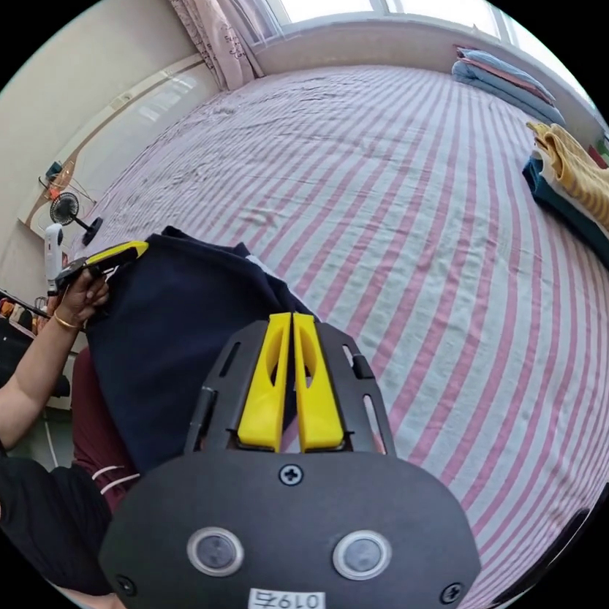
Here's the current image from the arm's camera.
<question>What's the distance to the spot at pixel (x=218, y=168) from the camera position? A rough figure will do. Answer in a sentence.</question>
<answer>The distance between the lens and the spot at pixel (x=218, y=168) is 49 cm.</answer>
<question>How far does the spot at pixel (x=259, y=220) lie from the point of view of this shot? A rough figure will do. Answer in a sentence.</question>
<answer>The image puts the spot at pixel (x=259, y=220) at a depth of 33 cm.</answer>
<question>Determine whether the spot at pixel (x=428, y=362) or the spot at pixel (x=250, y=157) is closer to the camera. Answer in a sentence.</question>
<answer>Depth-wise, of the spot at pixel (x=428, y=362) and the spot at pixel (x=250, y=157), the nearer is the spot at pixel (x=428, y=362).</answer>
<question>I need to know which is nearer the camera, the spot at pixel (x=287, y=437) or the spot at pixel (x=359, y=281). Answer in a sentence.</question>
<answer>Of the spot at pixel (x=287, y=437) and the spot at pixel (x=359, y=281), the lower depth value goes to the spot at pixel (x=287, y=437).</answer>
<question>So how far away from us is the spot at pixel (x=149, y=449) in this picture? A rough figure will do. Answer in a sentence.</question>
<answer>The camera is separated from the spot at pixel (x=149, y=449) by 20 cm.</answer>
<question>Calculate the distance from the spot at pixel (x=287, y=437) to the spot at pixel (x=250, y=157). A rough figure will do. Answer in a sentence.</question>
<answer>The segment joining the spot at pixel (x=287, y=437) and the spot at pixel (x=250, y=157) has a length of 60 cm.</answer>
